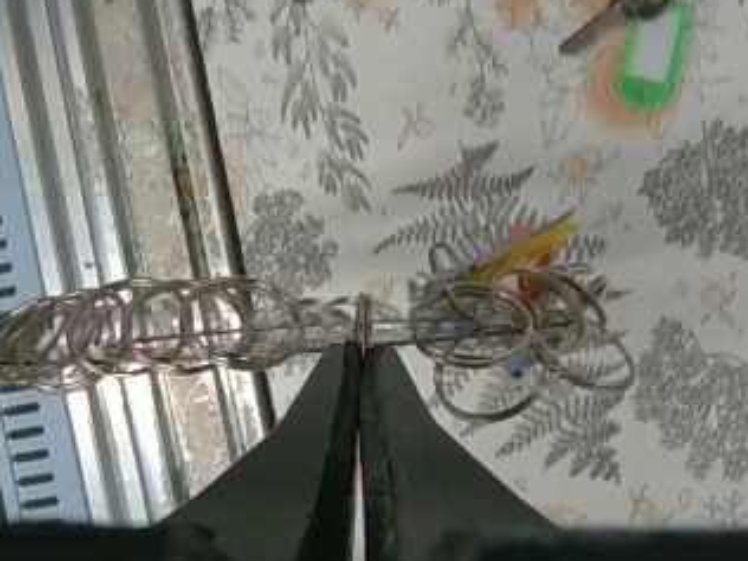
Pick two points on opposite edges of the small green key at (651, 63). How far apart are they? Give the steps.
Actual size ≈ 4.2 cm
Opposite edges: (642, 108), (663, 11)
Size in pixels = √((663 − 642)² + (108 − 11)²) = 99 px
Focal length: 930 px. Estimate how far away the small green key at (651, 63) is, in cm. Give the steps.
Distance = focal length × actual size ÷ size in pixels = 930 × 4.2 ÷ 99 = 39.5 cm
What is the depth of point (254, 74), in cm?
41.3
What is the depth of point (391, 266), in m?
0.408
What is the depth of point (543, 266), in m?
0.400
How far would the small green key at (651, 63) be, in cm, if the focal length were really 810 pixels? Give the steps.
Distance = focal length × actual size ÷ size in pixels = 810 × 4.2 ÷ 99 = 34.4 cm
